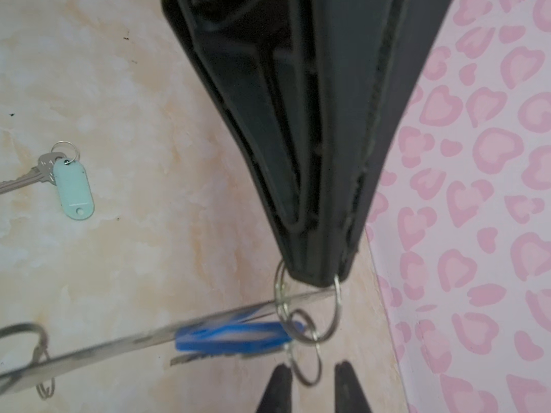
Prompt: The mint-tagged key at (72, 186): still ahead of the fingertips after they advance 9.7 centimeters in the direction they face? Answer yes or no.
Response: yes

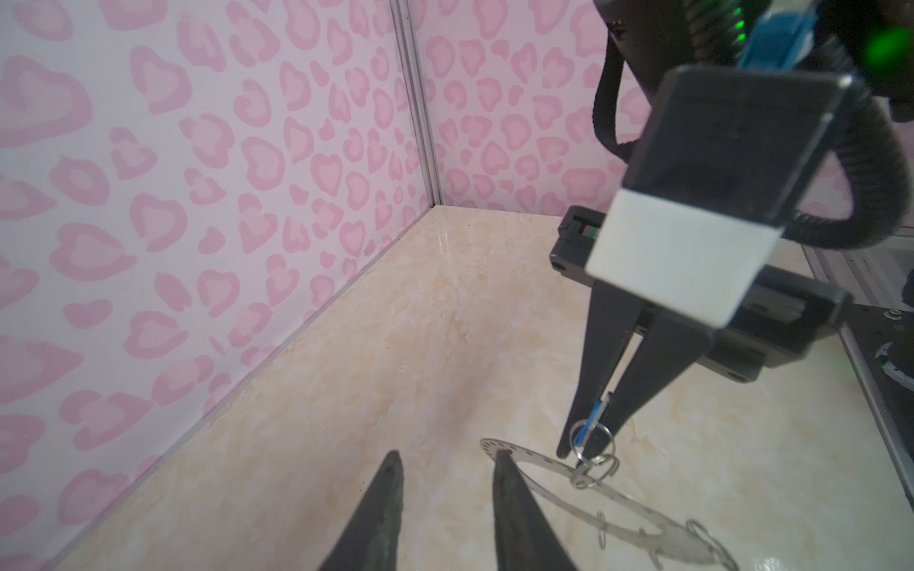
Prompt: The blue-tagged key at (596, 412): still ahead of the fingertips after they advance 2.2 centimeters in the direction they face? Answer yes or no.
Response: yes

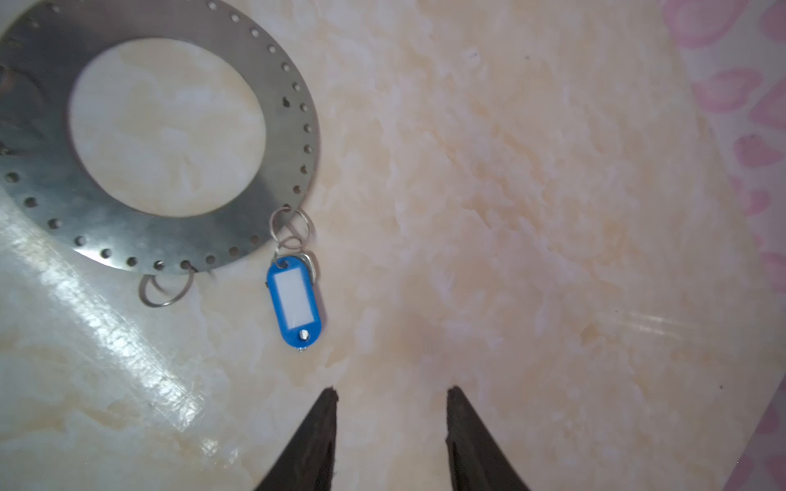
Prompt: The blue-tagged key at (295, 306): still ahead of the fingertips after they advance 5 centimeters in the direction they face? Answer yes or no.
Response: yes

